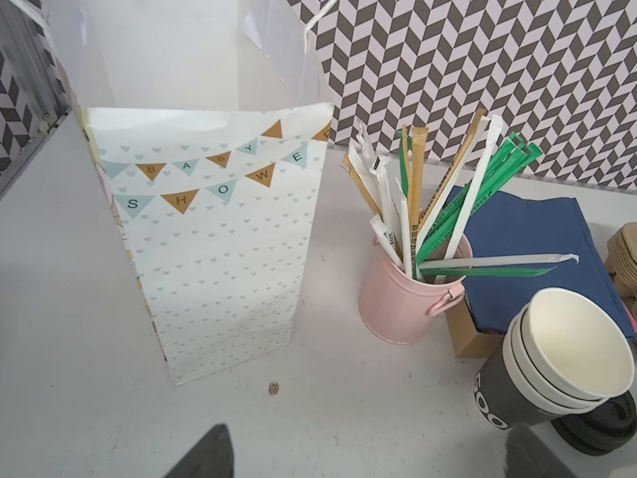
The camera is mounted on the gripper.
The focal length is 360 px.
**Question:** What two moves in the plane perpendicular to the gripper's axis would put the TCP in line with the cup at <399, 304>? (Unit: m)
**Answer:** To line the gripper up with the cup at <399, 304> in its own frame, it should move 0.046m right and 0.135m down.

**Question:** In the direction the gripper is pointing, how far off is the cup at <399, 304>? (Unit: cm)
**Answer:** The along-axis distance from the fingertips to the cup at <399, 304> works out to 22.7cm.

